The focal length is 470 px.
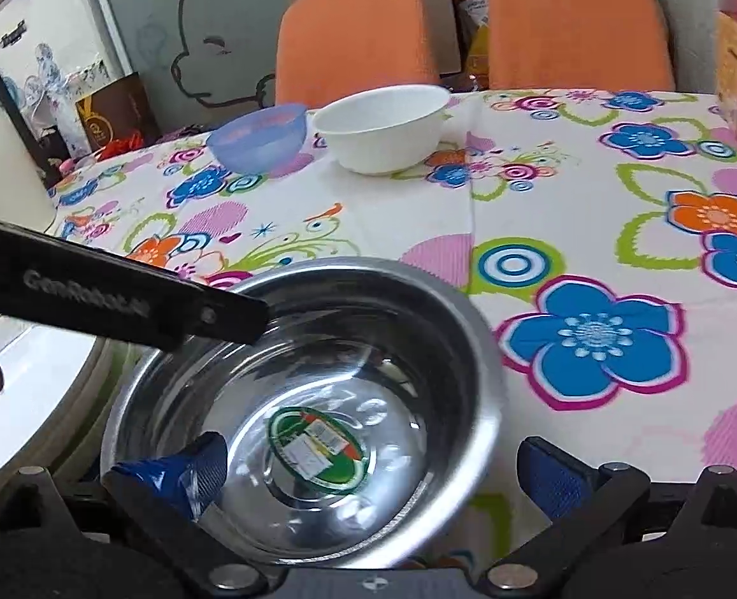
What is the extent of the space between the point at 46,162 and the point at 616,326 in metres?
0.888

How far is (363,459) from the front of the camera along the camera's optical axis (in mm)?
144

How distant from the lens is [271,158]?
410mm

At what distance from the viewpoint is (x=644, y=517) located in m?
0.077

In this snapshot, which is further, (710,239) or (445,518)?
(710,239)

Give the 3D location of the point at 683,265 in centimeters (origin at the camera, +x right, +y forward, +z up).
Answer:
(17.1, 21.8, 2.1)

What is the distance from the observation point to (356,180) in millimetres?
374

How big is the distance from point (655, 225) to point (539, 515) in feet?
0.648

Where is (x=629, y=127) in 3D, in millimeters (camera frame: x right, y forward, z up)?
(233, 363, 158)

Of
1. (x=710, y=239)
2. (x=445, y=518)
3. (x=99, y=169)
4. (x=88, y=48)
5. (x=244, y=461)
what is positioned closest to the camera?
(x=445, y=518)

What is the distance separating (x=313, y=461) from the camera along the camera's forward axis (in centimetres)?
14.6

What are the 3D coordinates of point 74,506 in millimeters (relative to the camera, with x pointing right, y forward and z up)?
(-56, 72, -39)

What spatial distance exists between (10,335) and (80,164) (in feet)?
4.692

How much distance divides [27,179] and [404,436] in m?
0.587

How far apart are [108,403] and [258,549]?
0.125 m

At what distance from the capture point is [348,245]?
0.984ft

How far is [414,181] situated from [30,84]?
2.385 meters

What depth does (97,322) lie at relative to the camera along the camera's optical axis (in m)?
0.102

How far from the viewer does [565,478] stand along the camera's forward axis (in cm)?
9.8

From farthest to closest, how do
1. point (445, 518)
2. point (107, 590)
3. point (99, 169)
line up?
point (99, 169)
point (445, 518)
point (107, 590)

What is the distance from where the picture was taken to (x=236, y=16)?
54.46 inches

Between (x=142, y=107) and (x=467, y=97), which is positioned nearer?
(x=467, y=97)

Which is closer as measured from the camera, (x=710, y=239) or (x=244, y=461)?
(x=244, y=461)
